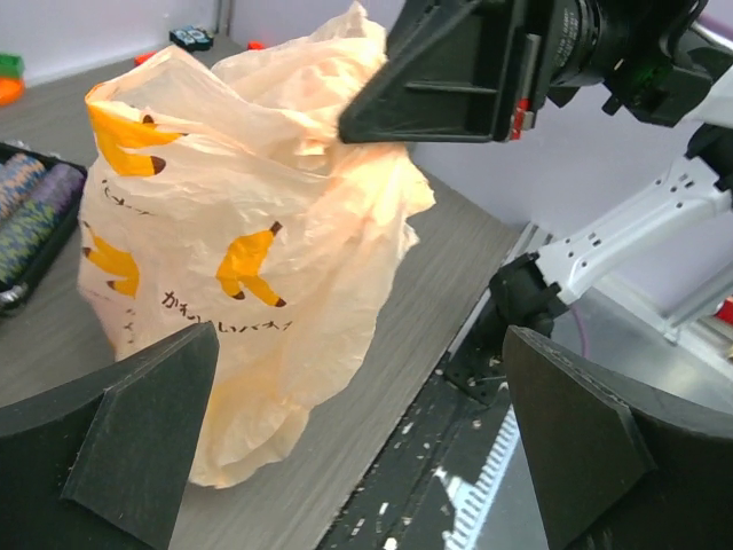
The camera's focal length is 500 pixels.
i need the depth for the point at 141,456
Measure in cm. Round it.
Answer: 10 centimetres
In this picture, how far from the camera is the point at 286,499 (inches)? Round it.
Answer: 19 inches
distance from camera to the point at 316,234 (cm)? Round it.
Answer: 22 centimetres
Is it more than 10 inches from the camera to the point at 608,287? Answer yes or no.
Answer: yes
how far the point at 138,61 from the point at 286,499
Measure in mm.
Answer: 738 millimetres
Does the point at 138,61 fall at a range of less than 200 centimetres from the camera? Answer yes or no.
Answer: yes
